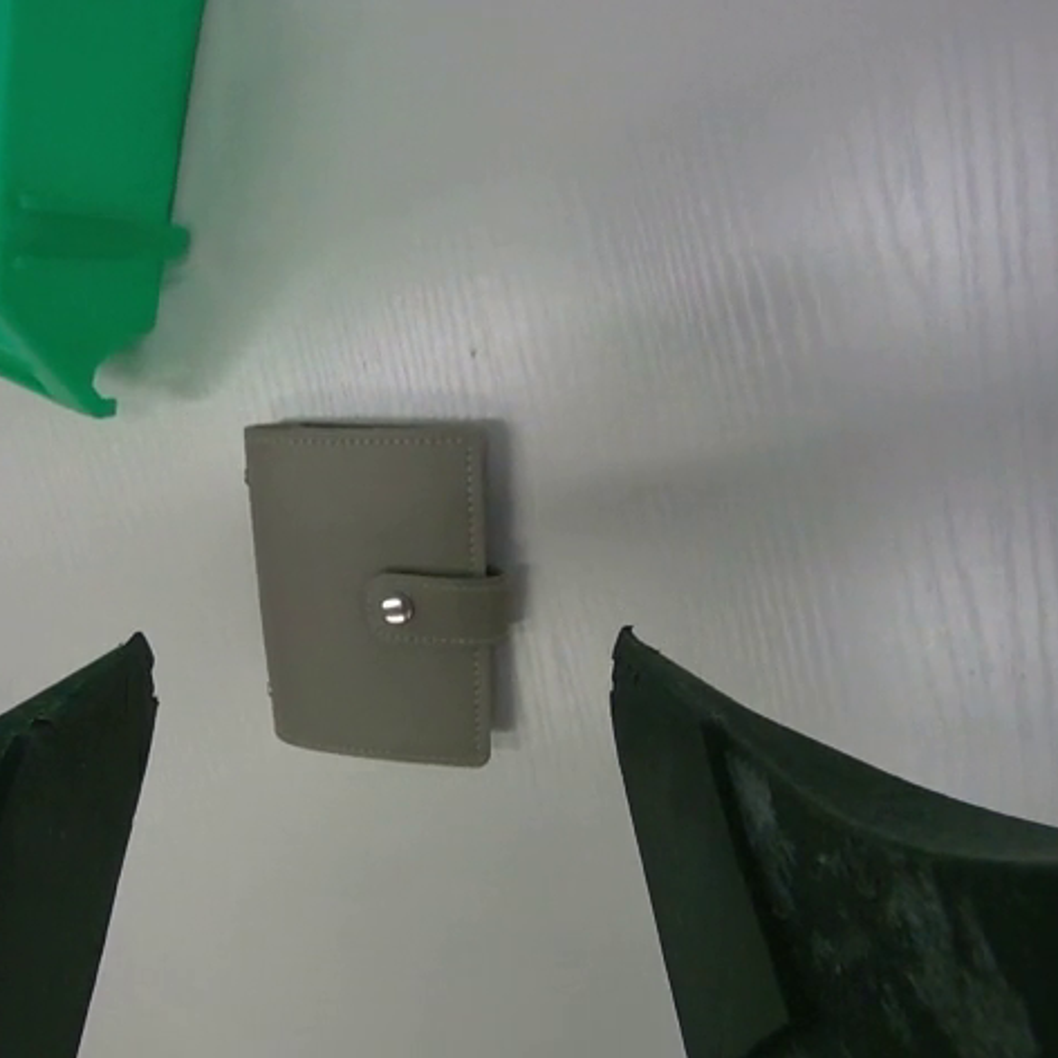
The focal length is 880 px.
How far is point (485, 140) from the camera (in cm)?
23.9
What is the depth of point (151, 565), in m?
0.320
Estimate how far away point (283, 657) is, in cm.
28.4
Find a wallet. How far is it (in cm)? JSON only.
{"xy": [382, 595], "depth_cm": 26.2}
